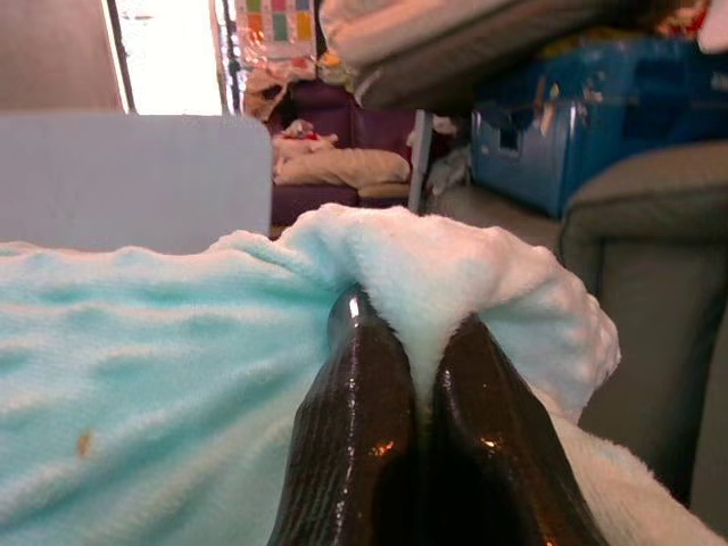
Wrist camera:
Estimate depth: the spot at 98,316. -> 106 millimeters
Estimate depth: the spot at 179,296. -> 112 millimeters
Estimate depth: the spot at 710,402. -> 439 millimeters
Estimate depth: the spot at 539,33. -> 834 millimeters
Estimate depth: the spot at 642,99. -> 606 millimeters
